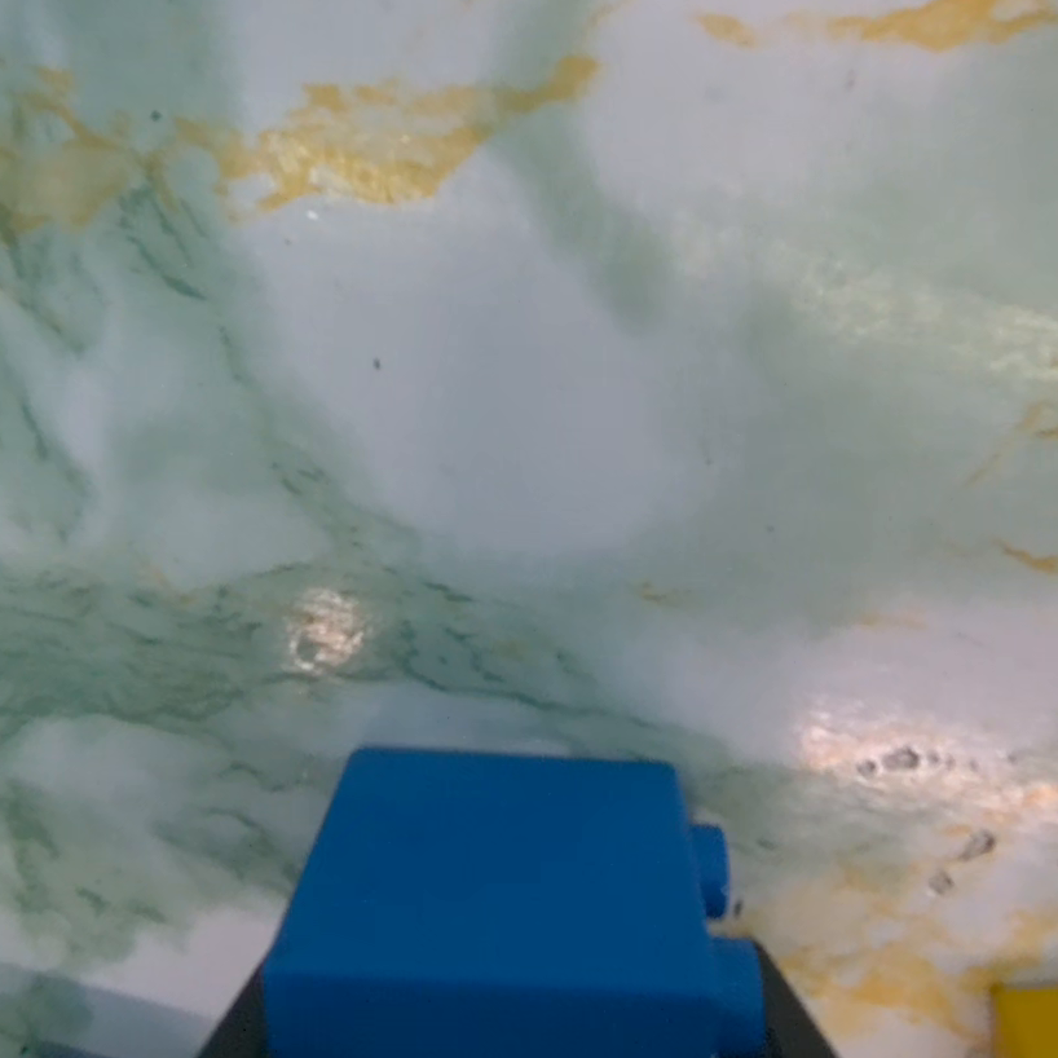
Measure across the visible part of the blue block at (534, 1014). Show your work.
True span ≈ 4.5 cm
Opposite edges: (265, 1000), (764, 1026)
Apparent span = √((764 − 265)² + (1026 − 1000)²) = 500 px
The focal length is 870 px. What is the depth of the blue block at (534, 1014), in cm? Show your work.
Depth = focal length × true span ÷ apparent span = 870 × 4.5 ÷ 500 = 7.8 cm
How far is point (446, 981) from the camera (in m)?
0.077
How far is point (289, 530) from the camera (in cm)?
10.1
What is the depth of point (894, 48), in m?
0.083
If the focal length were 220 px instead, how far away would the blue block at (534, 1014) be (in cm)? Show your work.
Depth = focal length × true span ÷ apparent span = 220 × 4.5 ÷ 500 = 2.0 cm
